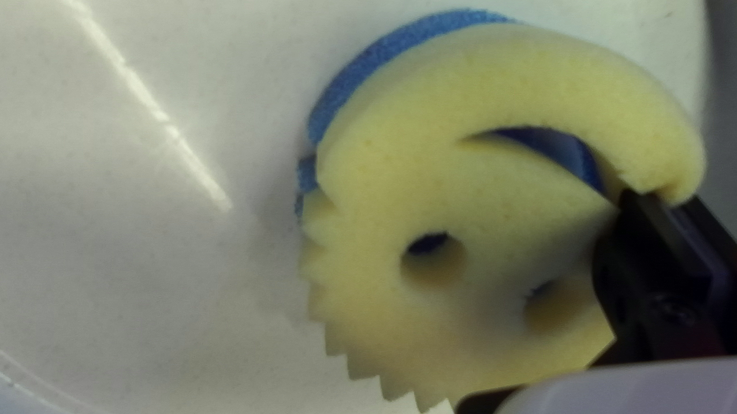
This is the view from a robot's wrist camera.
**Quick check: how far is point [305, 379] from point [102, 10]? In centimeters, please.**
About 11.9 cm.

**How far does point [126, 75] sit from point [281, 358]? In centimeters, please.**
About 9.3 cm.

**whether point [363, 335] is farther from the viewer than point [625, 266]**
Yes.

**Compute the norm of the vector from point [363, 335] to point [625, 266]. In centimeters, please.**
About 6.6 cm.

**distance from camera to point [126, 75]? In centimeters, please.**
About 15.0 cm.

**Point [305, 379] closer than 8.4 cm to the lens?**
No.

